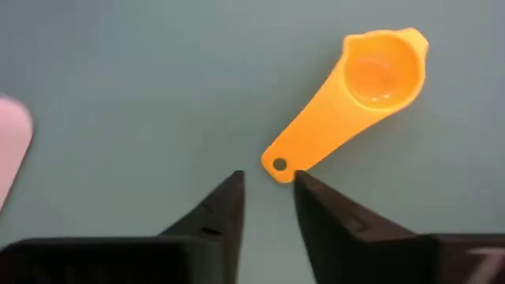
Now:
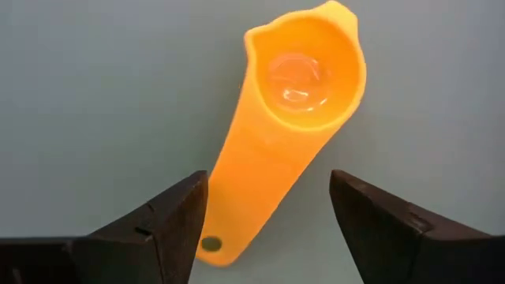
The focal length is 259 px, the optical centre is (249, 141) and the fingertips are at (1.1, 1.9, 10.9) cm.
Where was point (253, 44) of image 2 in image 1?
[348, 45]
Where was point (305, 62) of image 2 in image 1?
[382, 66]
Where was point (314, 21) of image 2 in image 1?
[395, 40]
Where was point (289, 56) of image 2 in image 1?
[371, 59]
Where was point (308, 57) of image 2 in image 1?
[385, 63]
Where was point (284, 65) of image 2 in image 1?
[366, 65]
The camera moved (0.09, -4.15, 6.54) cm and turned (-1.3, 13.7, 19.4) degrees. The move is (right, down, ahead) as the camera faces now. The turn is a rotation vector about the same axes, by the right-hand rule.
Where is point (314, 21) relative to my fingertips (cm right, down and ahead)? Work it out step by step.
Same point in image 1: (395, 40)
Lens distortion: too large to triangulate
Estimated depth ≈ 9.3 cm
Right of the camera = (x − centre x) × depth ÷ focal length = (314 − 249) × 9.3 ÷ 259 = 2.3 cm
Down from the camera = (y − centre y) × depth ÷ focal length = (21 − 141) × 9.3 ÷ 259 = -4.3 cm
Offset = (right, down, depth) − fingertips = (2.3, -4.3, 9.3) − (1.1, 1.9, 10.9) = (1.2, -6.2, -1.6) cm
Between the fingers? no
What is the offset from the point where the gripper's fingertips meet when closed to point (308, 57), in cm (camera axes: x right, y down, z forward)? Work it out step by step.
Same point in image 1: (385, 63)
Lens distortion: small, but the parallax is too slight for a reliable depth
Estimated depth ≈ 10.5 cm
Right of the camera = (x − centre x) × depth ÷ focal length = (308 − 249) × 10.5 ÷ 259 = 2.4 cm
Down from the camera = (y − centre y) × depth ÷ focal length = (57 − 141) × 10.5 ÷ 259 = -3.4 cm
Offset = (right, down, depth) − fingertips = (2.4, -3.4, 10.5) − (1.1, 1.9, 10.9) = (1.3, -5.3, -0.4) cm
Between the fingers? no
